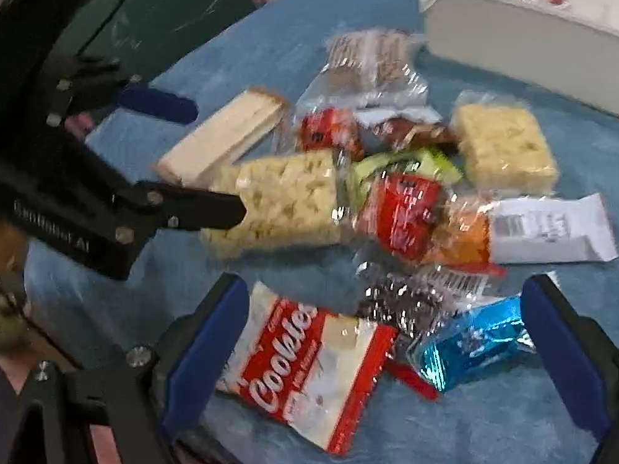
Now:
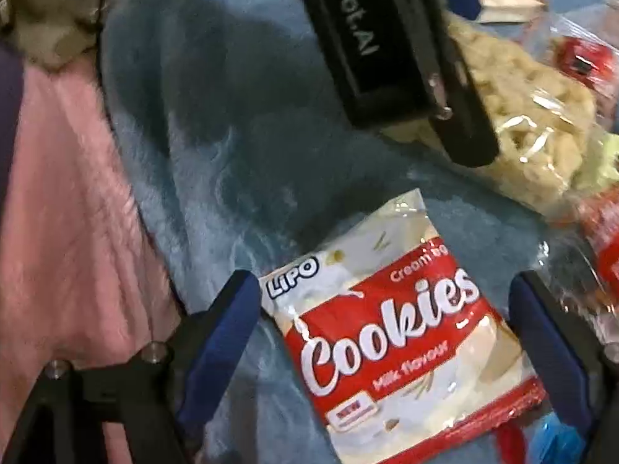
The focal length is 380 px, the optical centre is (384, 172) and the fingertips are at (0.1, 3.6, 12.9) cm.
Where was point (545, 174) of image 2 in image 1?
[312, 221]
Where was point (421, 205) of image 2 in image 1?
[264, 286]
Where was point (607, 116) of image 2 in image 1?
[352, 152]
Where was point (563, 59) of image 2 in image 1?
[305, 138]
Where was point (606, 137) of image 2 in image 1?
[351, 168]
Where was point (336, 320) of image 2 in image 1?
[256, 367]
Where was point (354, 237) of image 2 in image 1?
[246, 325]
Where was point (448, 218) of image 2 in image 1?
[287, 283]
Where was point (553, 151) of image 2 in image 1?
[313, 204]
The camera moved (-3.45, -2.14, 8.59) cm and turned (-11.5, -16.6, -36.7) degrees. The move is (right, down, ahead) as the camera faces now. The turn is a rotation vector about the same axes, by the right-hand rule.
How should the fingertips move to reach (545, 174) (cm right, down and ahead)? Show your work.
In image 1: (312, 221)
Lens distortion: too large to triangulate
Depth ≈ 13.1 cm
Right of the camera ≈ 6.0 cm
Down from the camera ≈ 0.0 cm
Offset = (right, down, depth) - fingertips = (6.0, 0.0, 13.1) - (0.1, 3.6, 12.9) = (5.9, -3.6, 0.2) cm
Would the fingertips close on that exact spot? no
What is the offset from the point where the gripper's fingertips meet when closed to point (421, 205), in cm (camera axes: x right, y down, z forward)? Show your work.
In image 1: (264, 286)
Lens distortion: too large to triangulate
Depth ≈ 12.4 cm
Right of the camera = (x - centre x) · depth / focal length = (421 - 384) · 12.4 / 380 = 1.2 cm
Down from the camera = (y - centre y) · depth / focal length = (205 - 172) · 12.4 / 380 = 1.1 cm
Offset = (right, down, depth) - fingertips = (1.2, 1.1, 12.4) - (0.1, 3.6, 12.9) = (1.1, -2.5, -0.5) cm
Would the fingertips close on that exact spot? no
